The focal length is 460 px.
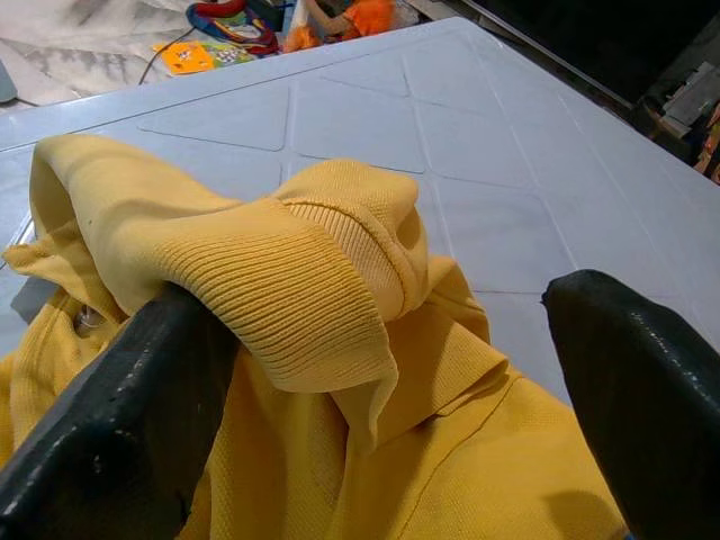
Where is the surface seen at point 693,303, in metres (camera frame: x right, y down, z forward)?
(0.259, 0.028, 0.352)

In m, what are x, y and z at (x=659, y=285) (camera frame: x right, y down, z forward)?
(0.232, 0.015, 0.351)

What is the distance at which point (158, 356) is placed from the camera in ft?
0.211

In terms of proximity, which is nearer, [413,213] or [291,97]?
[413,213]

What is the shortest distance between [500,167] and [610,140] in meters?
0.224

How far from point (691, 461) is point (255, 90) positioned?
32.1cm

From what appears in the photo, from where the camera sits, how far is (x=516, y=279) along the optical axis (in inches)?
11.47

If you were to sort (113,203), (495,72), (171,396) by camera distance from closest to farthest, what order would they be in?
(171,396), (113,203), (495,72)

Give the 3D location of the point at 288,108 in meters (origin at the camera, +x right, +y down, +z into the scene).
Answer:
(-0.050, -0.111, 0.322)

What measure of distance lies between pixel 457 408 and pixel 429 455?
2.1 centimetres

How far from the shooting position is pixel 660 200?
457mm

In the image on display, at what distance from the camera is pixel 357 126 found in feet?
1.113

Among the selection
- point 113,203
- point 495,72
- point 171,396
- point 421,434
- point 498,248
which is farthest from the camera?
point 495,72

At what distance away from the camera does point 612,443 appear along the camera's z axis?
78 millimetres

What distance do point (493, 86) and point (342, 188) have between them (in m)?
0.447

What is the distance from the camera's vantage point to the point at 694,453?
0.061 meters

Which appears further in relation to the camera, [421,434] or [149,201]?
[421,434]

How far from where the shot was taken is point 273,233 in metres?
0.077

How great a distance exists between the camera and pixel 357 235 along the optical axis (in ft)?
0.299

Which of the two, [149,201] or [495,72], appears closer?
[149,201]

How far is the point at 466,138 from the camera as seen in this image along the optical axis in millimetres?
389

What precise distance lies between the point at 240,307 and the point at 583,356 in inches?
2.53

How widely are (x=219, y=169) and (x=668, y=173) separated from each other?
50.1cm
